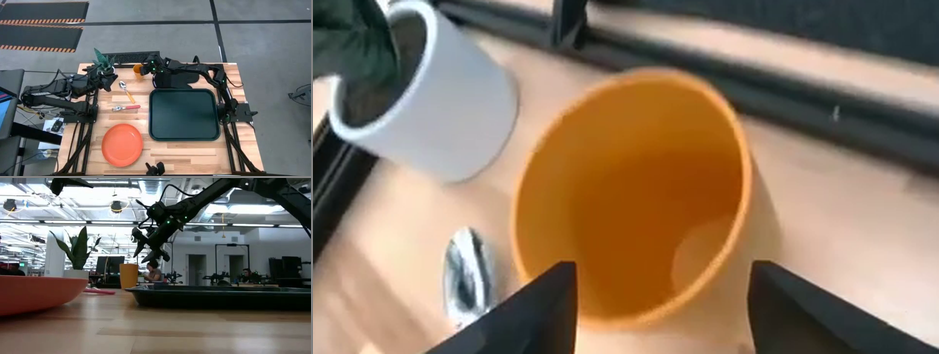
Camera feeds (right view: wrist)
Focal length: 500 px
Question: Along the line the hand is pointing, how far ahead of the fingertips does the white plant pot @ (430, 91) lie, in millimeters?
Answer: Still 189 millimeters.

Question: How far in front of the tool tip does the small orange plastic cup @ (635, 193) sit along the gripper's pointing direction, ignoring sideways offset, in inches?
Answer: About 3.7 inches, forward only.

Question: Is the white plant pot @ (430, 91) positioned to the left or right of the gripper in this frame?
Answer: The white plant pot @ (430, 91)? left.

